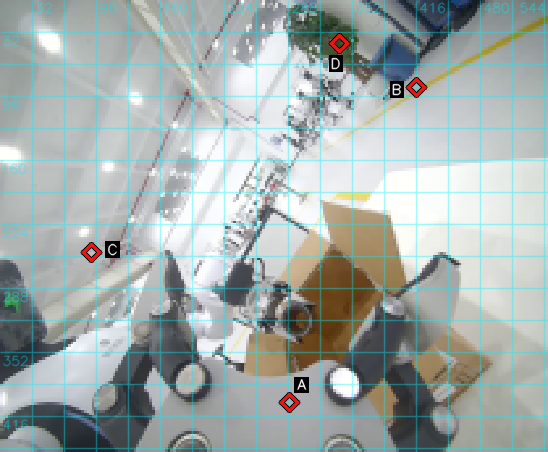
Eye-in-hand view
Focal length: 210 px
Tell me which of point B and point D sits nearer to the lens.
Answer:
That would be point B.
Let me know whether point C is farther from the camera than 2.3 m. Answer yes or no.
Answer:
Yes
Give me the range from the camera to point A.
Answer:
About 0.05 m.
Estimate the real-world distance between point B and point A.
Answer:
Approximately 3.26 m.
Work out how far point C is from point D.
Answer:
It's about 5.70 m.
